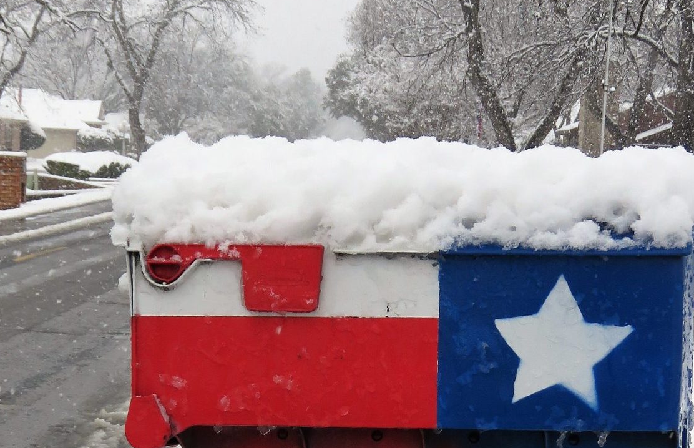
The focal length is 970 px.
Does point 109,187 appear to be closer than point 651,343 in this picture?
No

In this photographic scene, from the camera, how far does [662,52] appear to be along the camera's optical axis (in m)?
21.7

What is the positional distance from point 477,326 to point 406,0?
3833 cm

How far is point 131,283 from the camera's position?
2.45 m

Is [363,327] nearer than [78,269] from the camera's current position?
Yes

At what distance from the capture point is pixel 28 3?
1076 inches

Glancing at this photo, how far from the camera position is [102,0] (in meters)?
39.8

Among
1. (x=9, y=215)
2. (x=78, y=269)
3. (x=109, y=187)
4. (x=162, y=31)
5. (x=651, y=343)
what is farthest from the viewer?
(x=162, y=31)

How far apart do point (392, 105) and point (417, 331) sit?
159 feet

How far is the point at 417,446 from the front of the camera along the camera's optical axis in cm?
253

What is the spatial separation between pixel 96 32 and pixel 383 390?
2771cm

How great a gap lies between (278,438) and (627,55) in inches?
779

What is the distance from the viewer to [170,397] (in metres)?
2.43

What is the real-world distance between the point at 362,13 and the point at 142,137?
22.7 m

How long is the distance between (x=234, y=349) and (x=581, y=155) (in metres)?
1.06

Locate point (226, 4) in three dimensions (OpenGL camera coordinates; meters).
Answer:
(-6.27, 11.39, -50.20)

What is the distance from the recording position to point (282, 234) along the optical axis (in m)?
2.40

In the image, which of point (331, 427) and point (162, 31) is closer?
point (331, 427)

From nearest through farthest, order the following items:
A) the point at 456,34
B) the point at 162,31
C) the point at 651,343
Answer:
the point at 651,343
the point at 456,34
the point at 162,31

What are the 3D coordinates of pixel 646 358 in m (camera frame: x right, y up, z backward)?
(0.73, -0.33, -2.40)

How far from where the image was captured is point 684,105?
24.7m

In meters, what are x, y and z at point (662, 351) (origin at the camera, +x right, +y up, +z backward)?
(0.76, -0.31, -2.39)

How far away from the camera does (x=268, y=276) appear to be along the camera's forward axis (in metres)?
2.38
